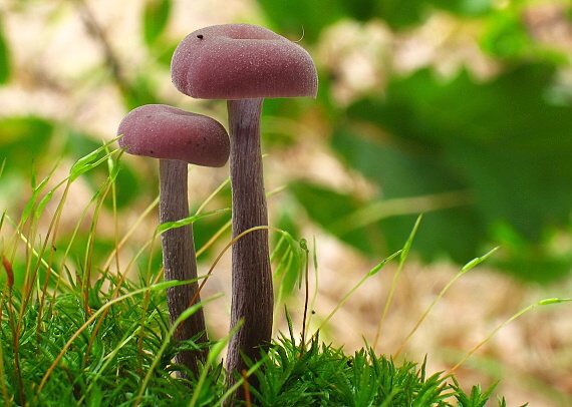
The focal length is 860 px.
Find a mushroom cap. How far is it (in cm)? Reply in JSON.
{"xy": [242, 64], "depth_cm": 11.6}
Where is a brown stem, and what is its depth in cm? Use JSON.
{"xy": [251, 243], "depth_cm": 13.0}
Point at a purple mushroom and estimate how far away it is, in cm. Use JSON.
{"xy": [246, 90], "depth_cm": 11.7}
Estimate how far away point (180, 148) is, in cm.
11.9
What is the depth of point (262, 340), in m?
0.13
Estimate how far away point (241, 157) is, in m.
0.13
